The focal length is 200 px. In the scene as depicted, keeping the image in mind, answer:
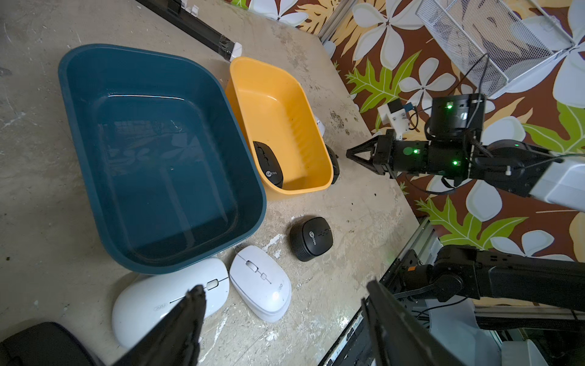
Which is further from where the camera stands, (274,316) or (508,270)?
(508,270)

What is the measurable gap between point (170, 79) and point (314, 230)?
30.5cm

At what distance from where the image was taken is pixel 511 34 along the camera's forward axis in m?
0.48

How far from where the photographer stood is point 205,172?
0.982ft

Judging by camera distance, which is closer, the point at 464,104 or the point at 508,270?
the point at 464,104

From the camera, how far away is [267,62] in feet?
1.68

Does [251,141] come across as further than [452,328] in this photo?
No

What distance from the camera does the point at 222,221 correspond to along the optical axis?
0.29 m

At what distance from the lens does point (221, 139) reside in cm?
31.0

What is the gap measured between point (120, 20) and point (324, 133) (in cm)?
42.9

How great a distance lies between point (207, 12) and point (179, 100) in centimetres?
26.6

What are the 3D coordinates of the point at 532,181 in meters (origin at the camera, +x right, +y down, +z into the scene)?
(0.325, 0.003, 0.274)

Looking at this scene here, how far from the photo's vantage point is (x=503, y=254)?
35.6cm

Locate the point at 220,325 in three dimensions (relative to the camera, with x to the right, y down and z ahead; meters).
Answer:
(-0.084, 0.162, 0.243)

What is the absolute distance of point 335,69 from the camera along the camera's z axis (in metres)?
0.73

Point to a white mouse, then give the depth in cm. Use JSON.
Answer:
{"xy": [149, 301], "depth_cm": 19.6}

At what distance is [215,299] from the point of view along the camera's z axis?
231mm

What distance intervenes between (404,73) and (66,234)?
2.720 feet
